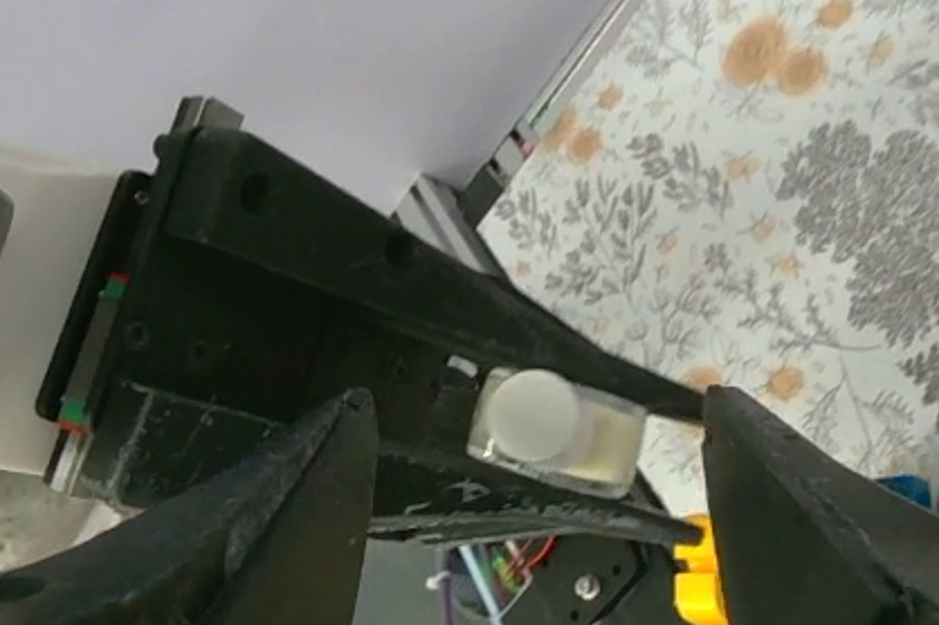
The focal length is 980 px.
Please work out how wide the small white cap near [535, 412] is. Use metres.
0.020 metres
